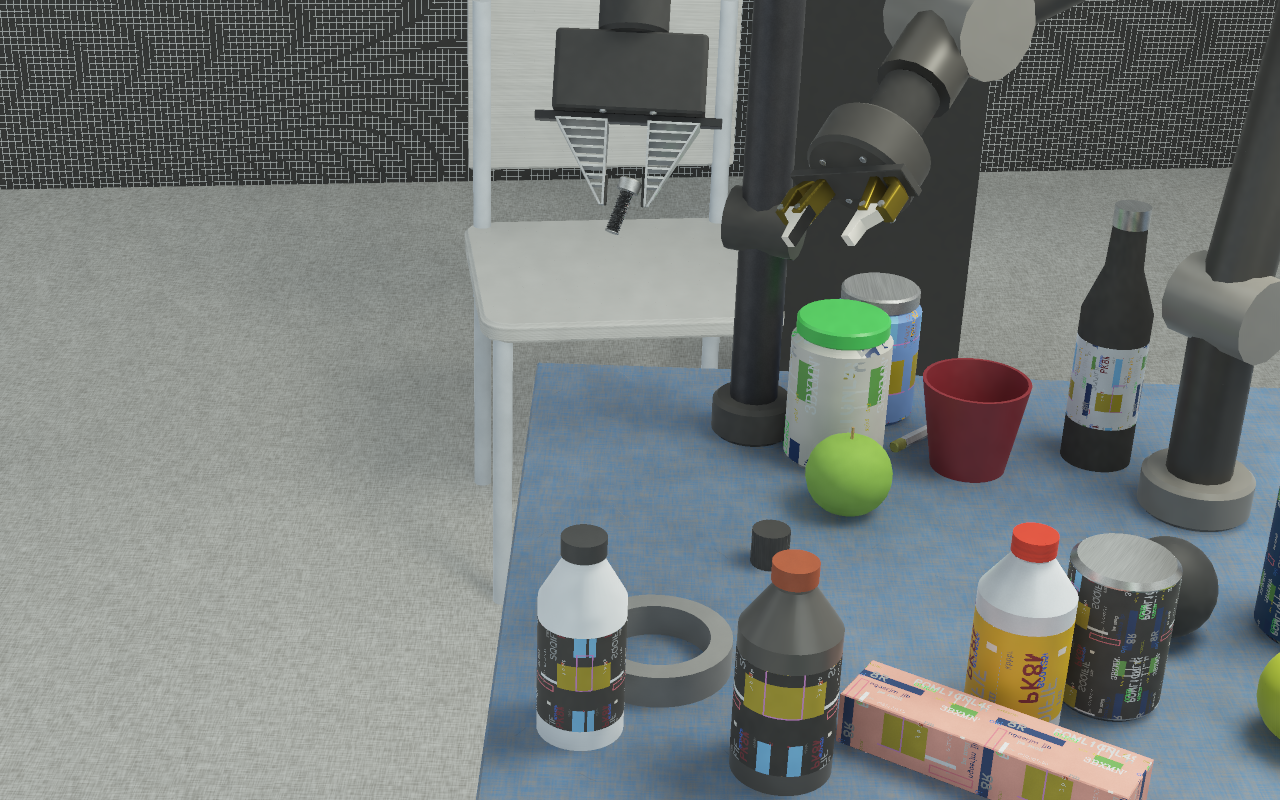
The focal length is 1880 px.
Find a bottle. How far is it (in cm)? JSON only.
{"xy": [581, 645], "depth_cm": 119.5}
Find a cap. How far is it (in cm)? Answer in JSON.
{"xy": [768, 542], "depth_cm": 143.5}
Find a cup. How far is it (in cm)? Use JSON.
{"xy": [972, 426], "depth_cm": 155.6}
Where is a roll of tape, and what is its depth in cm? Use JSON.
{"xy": [683, 675], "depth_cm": 127.1}
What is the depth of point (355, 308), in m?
3.834
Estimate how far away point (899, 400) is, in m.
1.669
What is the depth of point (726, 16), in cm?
288.2
